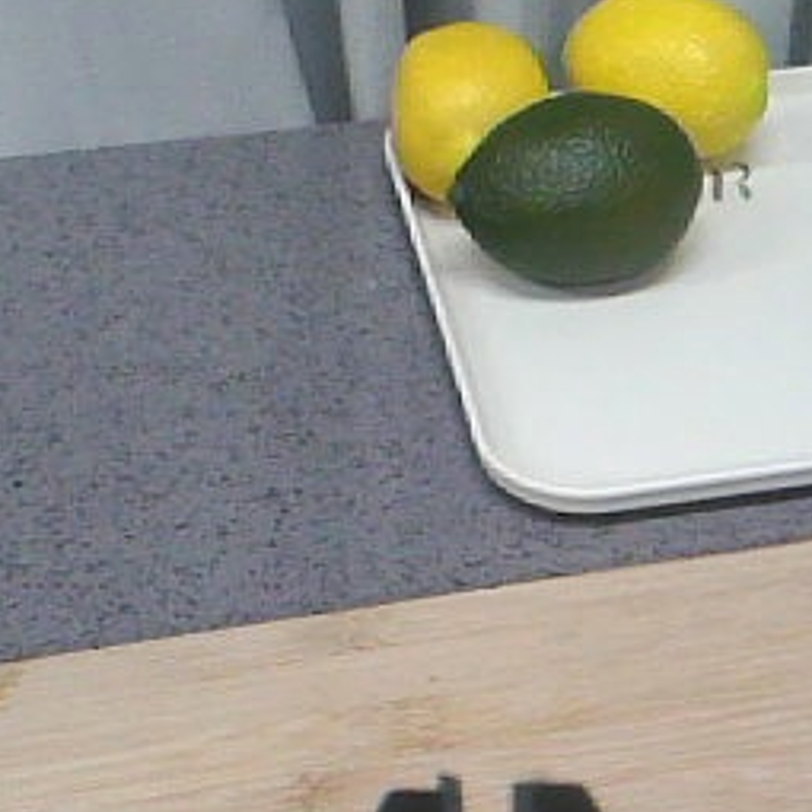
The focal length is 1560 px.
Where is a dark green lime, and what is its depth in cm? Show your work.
Location: (577, 189)
Opposite edges: (453, 189), (698, 189)
Span in pixels = 698 - 453 = 245 px
Physical span ≈ 8.3 cm
Distance = focal length · physical span / span in pixels = 1560 · 8.3 / 245 = 52.8 cm
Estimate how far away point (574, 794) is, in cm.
11.6
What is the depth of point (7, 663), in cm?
39.6
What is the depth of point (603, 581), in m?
0.422
